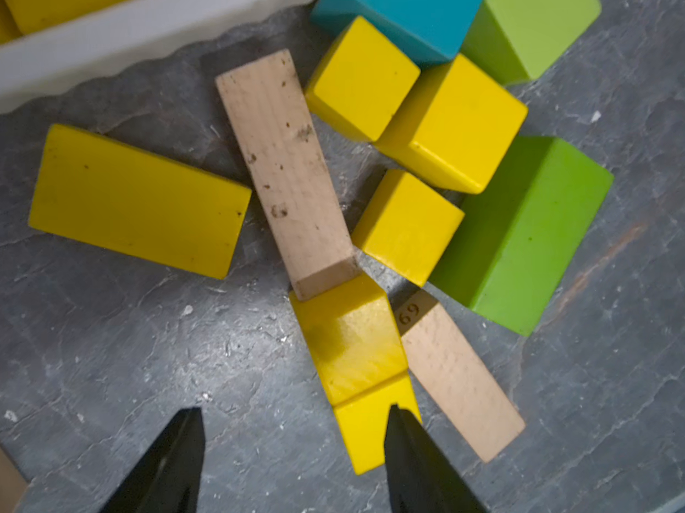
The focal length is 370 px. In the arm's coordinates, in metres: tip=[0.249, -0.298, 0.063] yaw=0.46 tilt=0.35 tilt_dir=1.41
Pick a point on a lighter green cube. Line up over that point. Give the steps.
Lighter green cube: at (540, 6)
Spot straight below the gripper: (264, 338)
Error right in the image: about 0.079 m
Error up in the image: about 0.105 m
Image right, in the arm's axes = (cos(yaw), sin(yaw)) = (cos(0.46), sin(0.46)) = (0.896, 0.444)
Image up, in the arm's axes = (-sin(yaw), cos(yaw)) = (-0.444, 0.896)
Move = error right * image right + error up * image up = 0.079 * (0.896, 0.444) + 0.105 * (-0.444, 0.896) = (0.024, 0.129) m
Goal = tip + move = (0.249, -0.298) + (0.024, 0.129) = (0.273, -0.169) m
Length of the move = sqrt(0.024^2 + 0.129^2) = 0.131 m
Lined up before the move (within 0.02 m)? 0.131 >= 0.02, so no
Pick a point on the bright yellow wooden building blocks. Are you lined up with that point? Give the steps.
Bright yellow wooden building blocks: at (363, 434)
Spot straight below the gripper: (264, 338)
Error right in the image: about 0.030 m
Error up in the image: about -0.024 m
Image right, in the arm's axes = (cos(yaw), sin(yaw)) = (cos(0.46), sin(0.46)) = (0.896, 0.444)
Image up, in the arm's axes = (-sin(yaw), cos(yaw)) = (-0.444, 0.896)
Move = error right * image right + error up * image up = 0.030 * (0.896, 0.444) + (-0.024) * (-0.444, 0.896) = (0.038, -0.008) m
Goal = tip + move = (0.249, -0.298) + (0.038, -0.008) = (0.287, -0.306) m
Length of the move = sqrt(0.038^2 + (-0.008)^2) = 0.039 m
Lined up (within 0.02 m)? 0.039 >= 0.02, so no
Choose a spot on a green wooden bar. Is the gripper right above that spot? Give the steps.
Green wooden bar: at (524, 234)
Spot straight below the gripper: (264, 338)
Error right in the image: about 0.084 m
Error up in the image: about 0.041 m
Image right, in the arm's axes = (cos(yaw), sin(yaw)) = (cos(0.46), sin(0.46)) = (0.896, 0.444)
Image up, in the arm's axes = (-sin(yaw), cos(yaw)) = (-0.444, 0.896)
Move = error right * image right + error up * image up = 0.084 * (0.896, 0.444) + 0.041 * (-0.444, 0.896) = (0.057, 0.074) m
Goal = tip + move = (0.249, -0.298) + (0.057, 0.074) = (0.306, -0.224) m
Length of the move = sqrt(0.057^2 + 0.074^2) = 0.093 m
Lined up (within 0.02 m)? 0.093 >= 0.02, so no
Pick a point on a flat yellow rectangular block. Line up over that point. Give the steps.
Flat yellow rectangular block: at (138, 200)
Spot straight below the gripper: (264, 338)
Error right in the image: about -0.040 m
Error up in the image: about 0.053 m
Image right, in the arm's axes = (cos(yaw), sin(yaw)) = (cos(0.46), sin(0.46)) = (0.896, 0.444)
Image up, in the arm's axes = (-sin(yaw), cos(yaw)) = (-0.444, 0.896)
Move = error right * image right + error up * image up = -0.040 * (0.896, 0.444) + 0.053 * (-0.444, 0.896) = (-0.059, 0.030) m
Goal = tip + move = (0.249, -0.298) + (-0.059, 0.030) = (0.190, -0.268) m
Length of the move = sqrt((-0.059)^2 + 0.030^2) = 0.066 m
Lined up before the move (within 0.02 m)? 0.066 >= 0.02, so no
